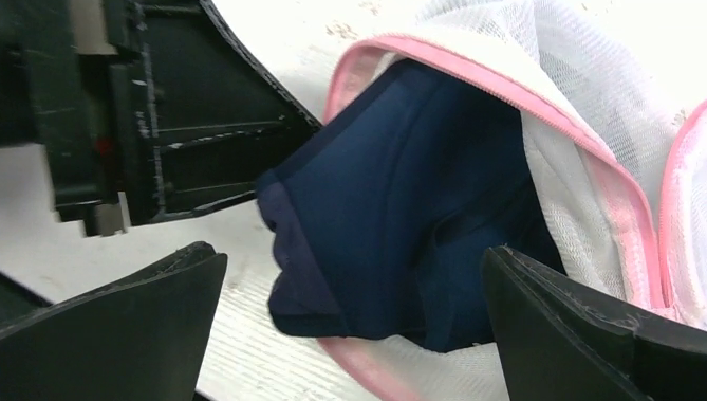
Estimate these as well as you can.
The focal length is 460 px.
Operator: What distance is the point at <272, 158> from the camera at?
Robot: I'd say 167 mm.
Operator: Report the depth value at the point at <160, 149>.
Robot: Around 134 mm.
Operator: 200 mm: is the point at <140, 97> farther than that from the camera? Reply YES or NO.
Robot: NO.
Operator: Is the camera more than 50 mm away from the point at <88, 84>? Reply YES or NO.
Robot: YES.
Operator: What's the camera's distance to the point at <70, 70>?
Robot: It's about 106 mm away.
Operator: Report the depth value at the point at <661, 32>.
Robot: Approximately 258 mm.
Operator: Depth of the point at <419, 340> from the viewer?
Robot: About 180 mm.
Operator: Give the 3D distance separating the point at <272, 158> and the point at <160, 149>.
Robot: Approximately 43 mm.
